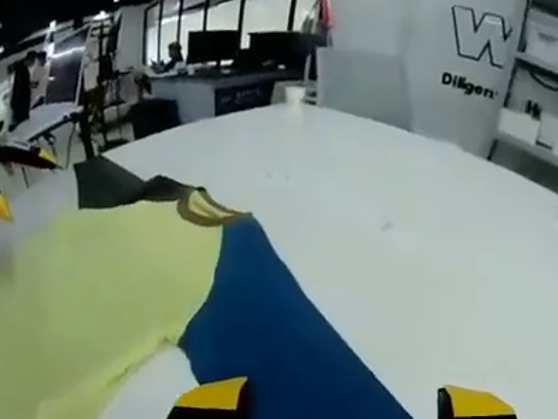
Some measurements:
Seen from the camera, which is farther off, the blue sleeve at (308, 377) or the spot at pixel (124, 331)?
the spot at pixel (124, 331)
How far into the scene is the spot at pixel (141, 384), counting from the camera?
around 20.6 cm
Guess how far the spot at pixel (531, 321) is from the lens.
around 24.0 cm
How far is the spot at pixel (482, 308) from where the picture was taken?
around 26.6 cm
